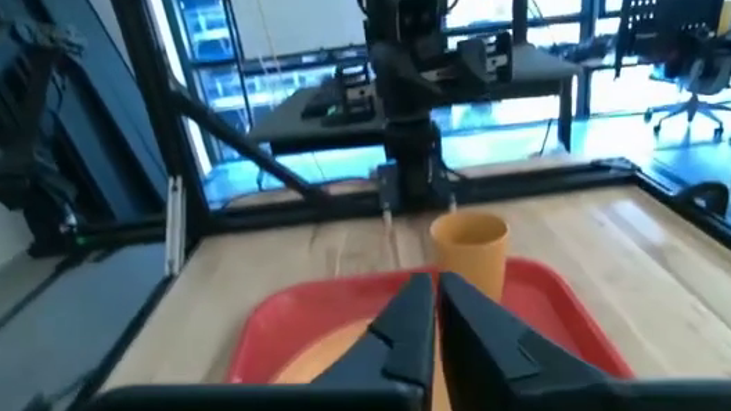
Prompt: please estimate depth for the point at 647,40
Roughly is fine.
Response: 2086mm

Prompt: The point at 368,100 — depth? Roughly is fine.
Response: 1062mm

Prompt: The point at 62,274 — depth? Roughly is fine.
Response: 2230mm

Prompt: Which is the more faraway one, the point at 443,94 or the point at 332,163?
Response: The point at 332,163

